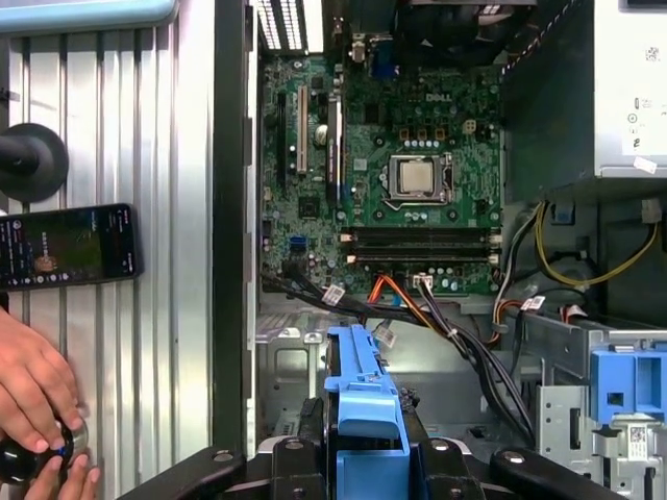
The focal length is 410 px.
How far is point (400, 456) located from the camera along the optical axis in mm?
113

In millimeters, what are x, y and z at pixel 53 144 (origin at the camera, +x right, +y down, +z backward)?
(-296, -117, -431)

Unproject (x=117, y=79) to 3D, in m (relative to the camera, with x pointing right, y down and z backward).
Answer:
(-0.232, -0.187, -0.437)

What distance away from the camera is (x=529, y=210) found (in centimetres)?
43.1

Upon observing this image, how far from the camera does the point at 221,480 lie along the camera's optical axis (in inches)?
3.76

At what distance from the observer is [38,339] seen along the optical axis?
1.378 ft

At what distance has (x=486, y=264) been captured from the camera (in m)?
0.421

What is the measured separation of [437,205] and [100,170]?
356 millimetres

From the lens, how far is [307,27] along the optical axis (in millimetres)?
372

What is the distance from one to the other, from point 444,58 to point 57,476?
53.4 cm

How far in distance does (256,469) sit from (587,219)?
1.465 feet

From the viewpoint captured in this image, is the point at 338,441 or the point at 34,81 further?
the point at 34,81

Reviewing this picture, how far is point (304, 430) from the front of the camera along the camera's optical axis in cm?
12.3

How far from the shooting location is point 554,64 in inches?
13.12

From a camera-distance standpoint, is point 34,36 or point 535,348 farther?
point 34,36

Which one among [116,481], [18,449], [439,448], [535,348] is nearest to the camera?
[439,448]

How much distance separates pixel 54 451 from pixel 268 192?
0.327 metres

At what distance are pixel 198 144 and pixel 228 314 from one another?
0.245 meters

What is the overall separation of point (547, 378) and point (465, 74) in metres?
0.302

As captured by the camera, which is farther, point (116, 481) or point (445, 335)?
point (116, 481)

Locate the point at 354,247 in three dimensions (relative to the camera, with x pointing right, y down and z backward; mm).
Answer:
(21, -7, -408)

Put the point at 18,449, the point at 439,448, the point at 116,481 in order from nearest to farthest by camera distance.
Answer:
the point at 439,448, the point at 18,449, the point at 116,481

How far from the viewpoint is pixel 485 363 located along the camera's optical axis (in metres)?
0.344
